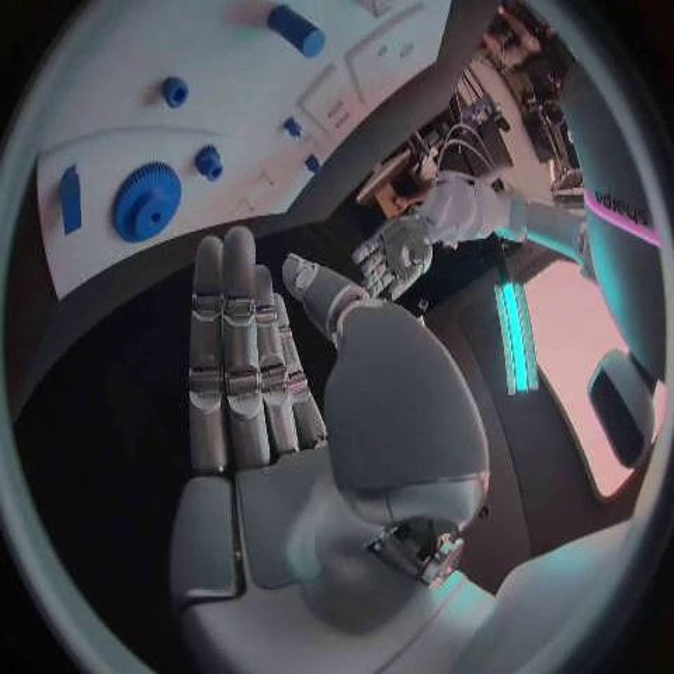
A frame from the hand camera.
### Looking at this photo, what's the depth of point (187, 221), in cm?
around 16.1 cm

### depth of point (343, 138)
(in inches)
around 10.5 in

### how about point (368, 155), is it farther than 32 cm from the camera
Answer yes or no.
yes

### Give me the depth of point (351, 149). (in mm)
around 328 mm

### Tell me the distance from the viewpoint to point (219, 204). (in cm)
around 19.0 cm

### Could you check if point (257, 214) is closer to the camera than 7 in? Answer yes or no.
no

